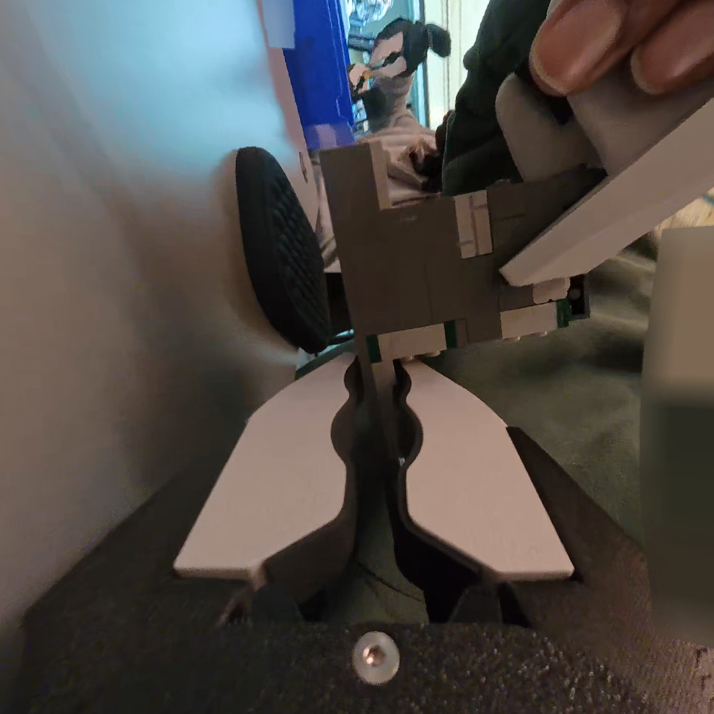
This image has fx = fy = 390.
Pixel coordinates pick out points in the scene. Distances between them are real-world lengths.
Quick check: how far is point (377, 532) from point (285, 137)?
42.1 centimeters.

How far does the camera sit from point (247, 34)?
35.9 centimeters.

Tell which is farther away: point (438, 295) or point (377, 532).
Point (377, 532).

From the viewpoint of this shot, is point (350, 189) under 17 centimeters away? Answer yes or no.
Yes.

i need the depth for point (285, 137)
44.7 centimeters.

From the camera, how far is point (139, 455)?
12.7 centimeters.

